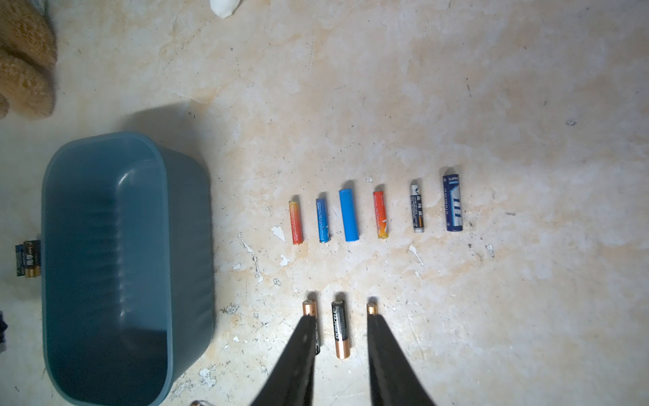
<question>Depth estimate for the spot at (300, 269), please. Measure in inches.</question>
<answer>9.6 inches</answer>
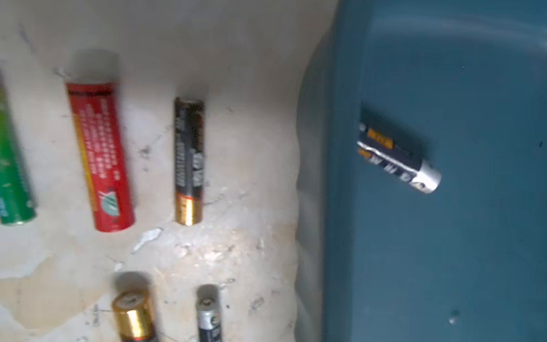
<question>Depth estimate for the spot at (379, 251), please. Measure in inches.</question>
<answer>5.4 inches</answer>
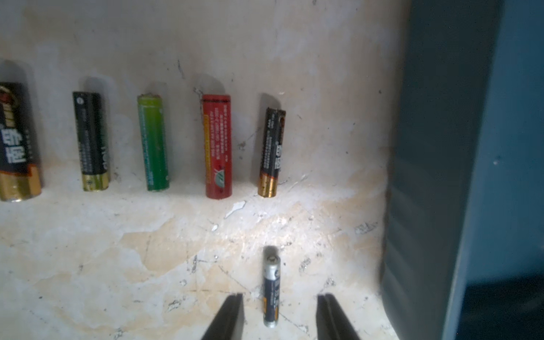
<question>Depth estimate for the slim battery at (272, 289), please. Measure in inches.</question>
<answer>5.7 inches</answer>
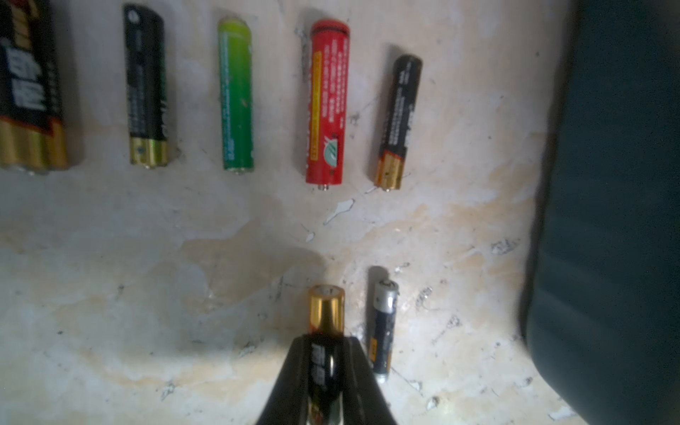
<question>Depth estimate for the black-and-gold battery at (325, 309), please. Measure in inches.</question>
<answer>3.2 inches</answer>
